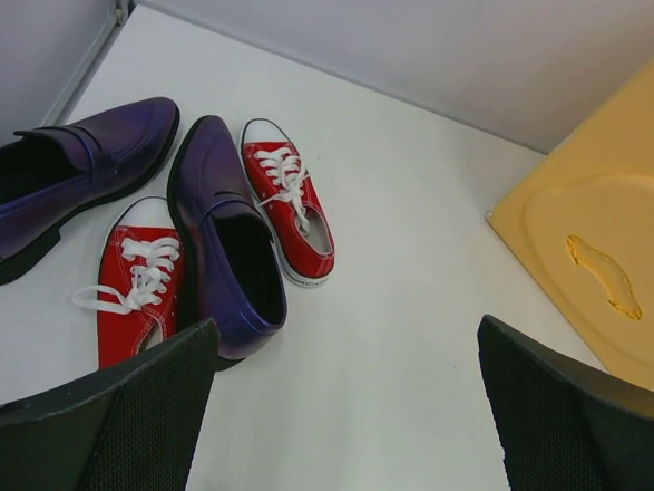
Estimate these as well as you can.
Query: Reading the picture like a line of English text, which of the red sneaker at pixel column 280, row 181 or the dark purple loafer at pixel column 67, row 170 would you reach first?
Result: the dark purple loafer
Query: To touch the red sneaker and then the dark purple loafer, should the gripper travel to the right or left?
Result: left
